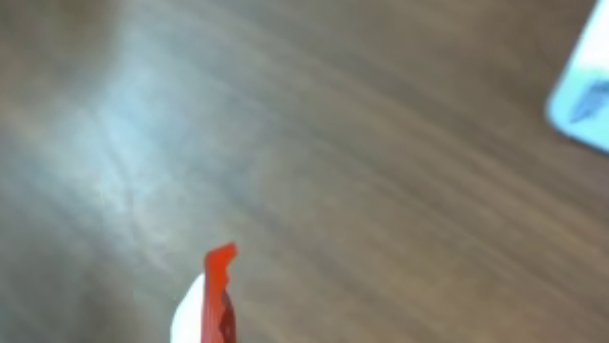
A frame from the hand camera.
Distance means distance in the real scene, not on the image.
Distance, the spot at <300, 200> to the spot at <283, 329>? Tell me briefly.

It's about 6.7 cm.

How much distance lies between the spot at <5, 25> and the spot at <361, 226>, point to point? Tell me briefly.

Close to 26.3 cm.

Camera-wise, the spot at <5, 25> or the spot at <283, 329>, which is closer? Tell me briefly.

The spot at <283, 329> is in front.

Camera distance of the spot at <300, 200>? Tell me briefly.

35.5 cm, roughly.

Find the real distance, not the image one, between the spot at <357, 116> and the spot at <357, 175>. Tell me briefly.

Looks like 3.6 cm.

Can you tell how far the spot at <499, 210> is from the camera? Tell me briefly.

Looks like 34.9 cm.

